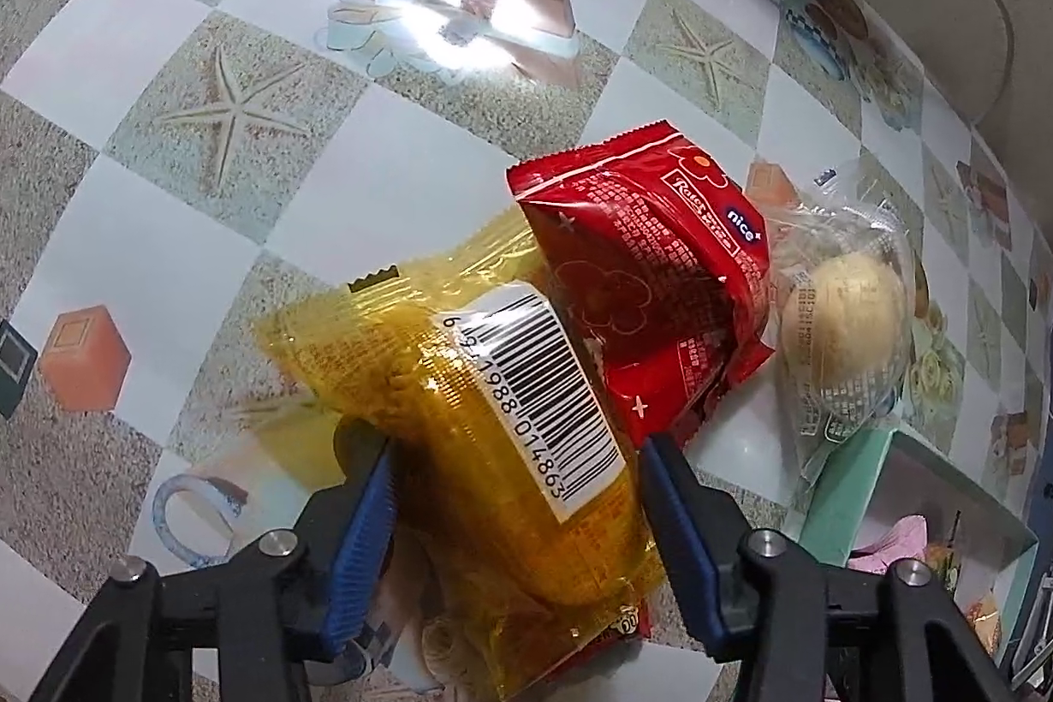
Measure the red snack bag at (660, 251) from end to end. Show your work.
True span ≈ 7.4 cm
Opposite edges: (606, 140), (724, 381)
Apparent span = sqrt((724 - 606)^2 + (381 - 140)^2) = 268 px
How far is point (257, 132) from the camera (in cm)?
13.5
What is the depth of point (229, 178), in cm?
13.1
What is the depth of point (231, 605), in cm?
5.8
